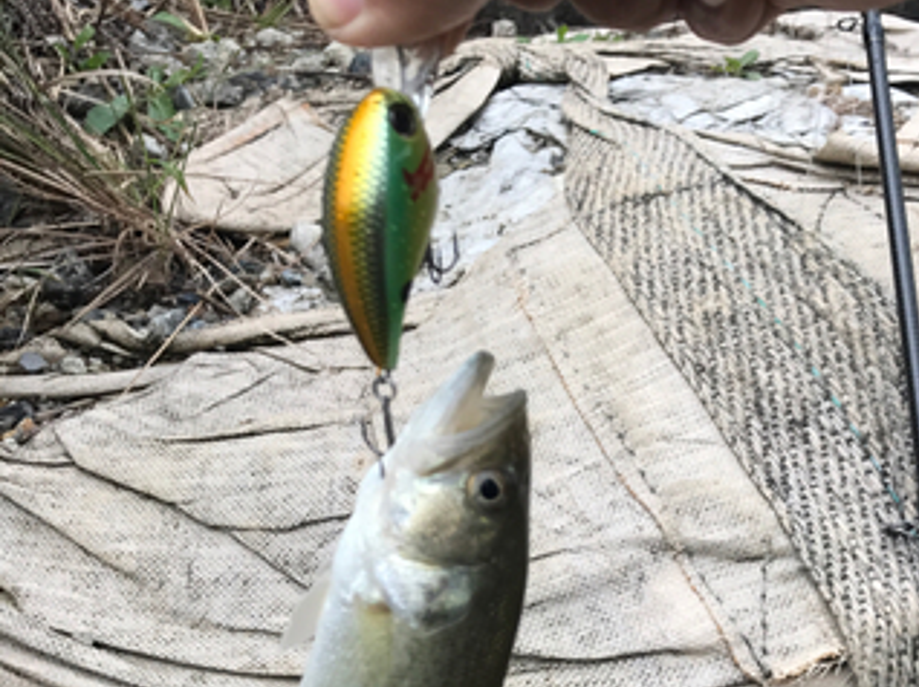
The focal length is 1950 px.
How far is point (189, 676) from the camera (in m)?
0.537
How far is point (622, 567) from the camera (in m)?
0.546
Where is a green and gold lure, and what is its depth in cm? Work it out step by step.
Pixel: (380, 217)
Edges: (377, 368), (385, 90)
Apparent size = sqrt((385 - 377)^2 + (368 - 90)^2) = 278 px
Real size: about 5.2 cm
Depth = focal length * real size / apparent size = 1950 * 5.2 / 278 = 36.5 cm
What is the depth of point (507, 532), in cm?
38.2
